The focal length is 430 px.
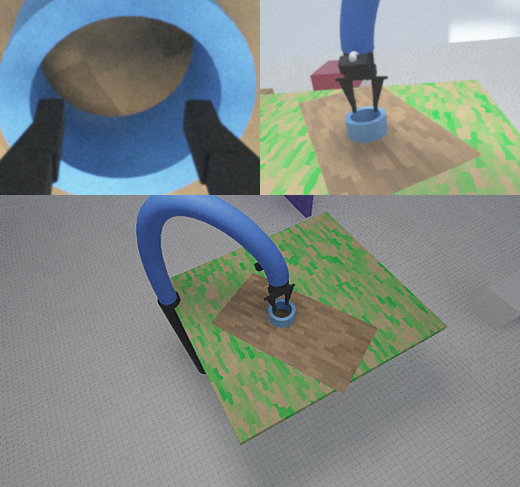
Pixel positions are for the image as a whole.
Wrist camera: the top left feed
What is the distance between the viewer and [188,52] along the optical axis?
0.707ft

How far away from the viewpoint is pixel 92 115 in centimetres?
22.8

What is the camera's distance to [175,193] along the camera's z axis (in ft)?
0.870

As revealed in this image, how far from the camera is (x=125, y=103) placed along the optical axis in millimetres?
228
